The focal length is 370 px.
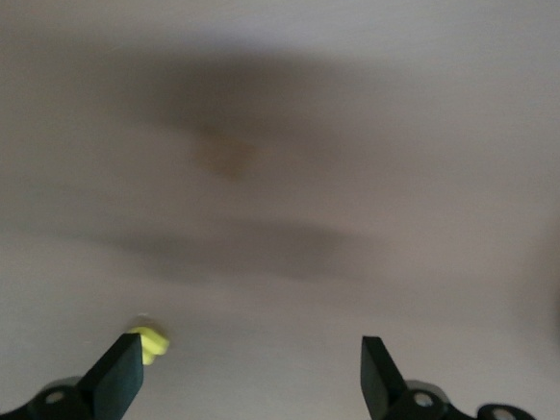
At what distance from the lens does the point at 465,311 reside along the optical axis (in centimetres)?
23.8

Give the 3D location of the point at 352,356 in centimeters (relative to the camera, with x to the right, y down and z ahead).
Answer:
(5.0, 10.1, 25.7)

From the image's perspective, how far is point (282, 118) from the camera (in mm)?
189

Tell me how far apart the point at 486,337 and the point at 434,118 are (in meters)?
0.156

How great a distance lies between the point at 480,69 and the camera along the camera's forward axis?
0.580 ft

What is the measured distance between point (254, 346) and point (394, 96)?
0.182 metres

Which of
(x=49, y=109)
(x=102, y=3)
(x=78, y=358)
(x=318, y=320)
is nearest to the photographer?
(x=102, y=3)

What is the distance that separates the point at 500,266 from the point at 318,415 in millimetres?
172

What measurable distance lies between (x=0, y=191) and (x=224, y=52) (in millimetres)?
153

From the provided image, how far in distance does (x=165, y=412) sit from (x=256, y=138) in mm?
229

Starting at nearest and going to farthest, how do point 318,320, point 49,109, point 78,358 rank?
point 49,109
point 318,320
point 78,358

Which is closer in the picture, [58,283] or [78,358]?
[58,283]

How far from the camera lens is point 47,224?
219mm

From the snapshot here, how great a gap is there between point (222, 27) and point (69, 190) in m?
0.124

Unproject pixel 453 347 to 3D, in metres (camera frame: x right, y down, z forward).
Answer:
(0.117, 0.093, 0.251)

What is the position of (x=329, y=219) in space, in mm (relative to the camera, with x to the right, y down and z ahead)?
(28, 5, 213)

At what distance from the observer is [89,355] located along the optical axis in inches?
10.38

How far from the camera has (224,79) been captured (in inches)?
7.15

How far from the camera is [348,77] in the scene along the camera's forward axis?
180 mm

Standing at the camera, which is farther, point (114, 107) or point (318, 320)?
point (318, 320)

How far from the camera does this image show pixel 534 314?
0.237 meters

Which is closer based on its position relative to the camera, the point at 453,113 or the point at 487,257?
the point at 453,113

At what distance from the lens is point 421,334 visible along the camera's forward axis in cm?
24.7
